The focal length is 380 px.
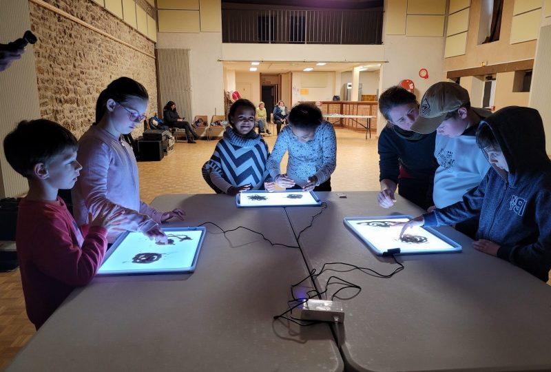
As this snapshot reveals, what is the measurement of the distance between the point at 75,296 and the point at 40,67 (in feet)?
15.5

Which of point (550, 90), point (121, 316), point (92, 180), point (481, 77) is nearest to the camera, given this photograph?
point (121, 316)

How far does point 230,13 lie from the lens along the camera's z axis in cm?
1359

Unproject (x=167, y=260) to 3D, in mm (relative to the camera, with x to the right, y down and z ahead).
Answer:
(-412, 286, 1446)

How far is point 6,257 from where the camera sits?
299 centimetres

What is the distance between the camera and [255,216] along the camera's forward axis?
202 cm

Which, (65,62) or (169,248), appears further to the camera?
(65,62)

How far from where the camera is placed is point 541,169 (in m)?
1.35

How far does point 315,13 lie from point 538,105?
302 inches

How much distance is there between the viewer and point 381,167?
2.44 metres

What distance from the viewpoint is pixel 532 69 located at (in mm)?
8539

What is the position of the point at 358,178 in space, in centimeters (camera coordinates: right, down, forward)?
(138, -13, 631)

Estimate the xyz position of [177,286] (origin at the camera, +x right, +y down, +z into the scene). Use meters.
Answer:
(-0.33, 0.34, 1.27)

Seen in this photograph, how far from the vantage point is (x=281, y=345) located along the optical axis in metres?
0.96

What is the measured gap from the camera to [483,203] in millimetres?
1601

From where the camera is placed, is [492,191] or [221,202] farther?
[221,202]

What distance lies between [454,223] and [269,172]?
132cm

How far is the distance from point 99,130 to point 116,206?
0.36 metres

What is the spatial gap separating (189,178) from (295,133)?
395 cm

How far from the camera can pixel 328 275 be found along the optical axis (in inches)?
52.6

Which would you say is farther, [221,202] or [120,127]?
[221,202]

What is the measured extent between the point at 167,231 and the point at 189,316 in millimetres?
735

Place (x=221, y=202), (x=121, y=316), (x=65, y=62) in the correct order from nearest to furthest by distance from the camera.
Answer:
(x=121, y=316)
(x=221, y=202)
(x=65, y=62)
